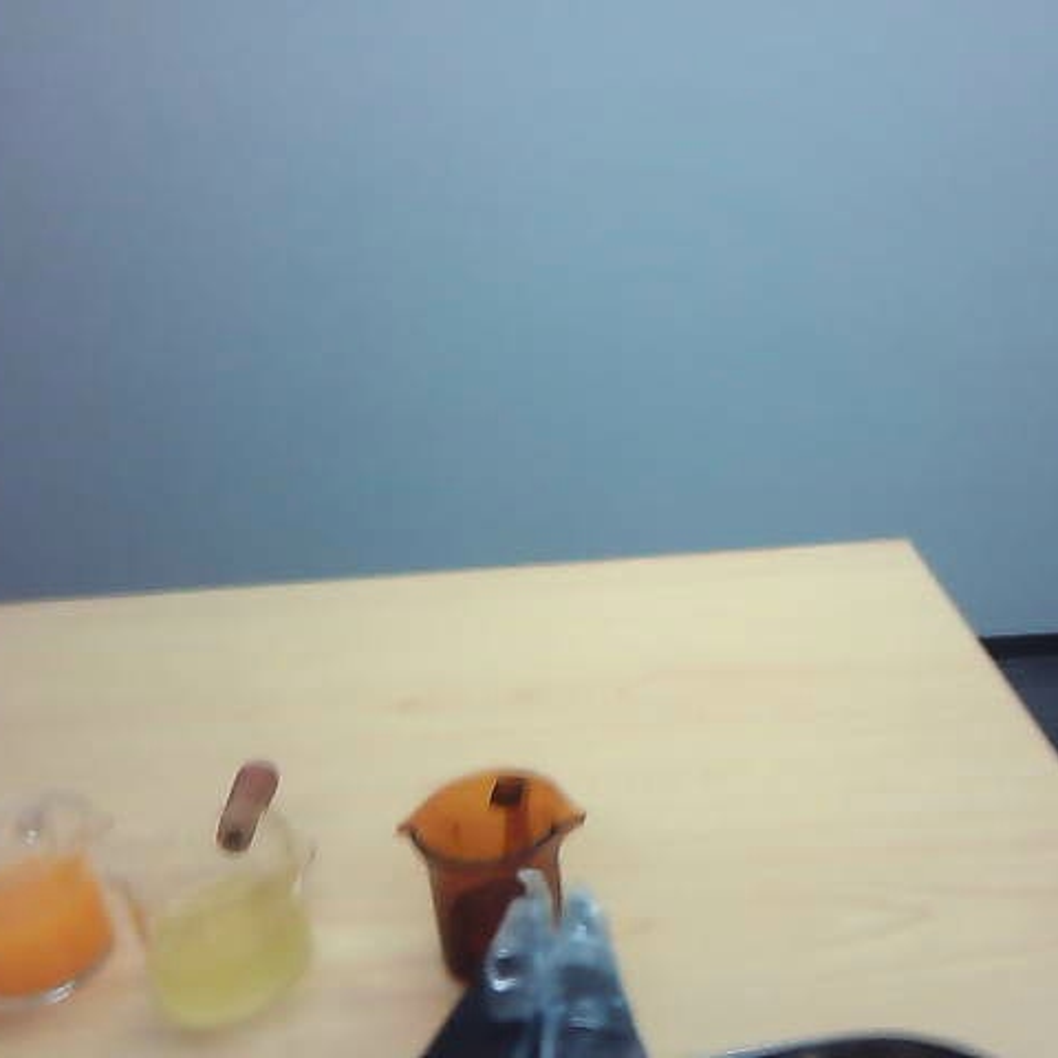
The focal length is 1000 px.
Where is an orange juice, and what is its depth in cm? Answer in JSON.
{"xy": [34, 926], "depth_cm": 38.6}
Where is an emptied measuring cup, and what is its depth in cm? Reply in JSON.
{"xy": [494, 825], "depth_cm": 41.2}
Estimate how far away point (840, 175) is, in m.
1.76
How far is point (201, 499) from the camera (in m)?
1.84
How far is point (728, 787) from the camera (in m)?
0.50
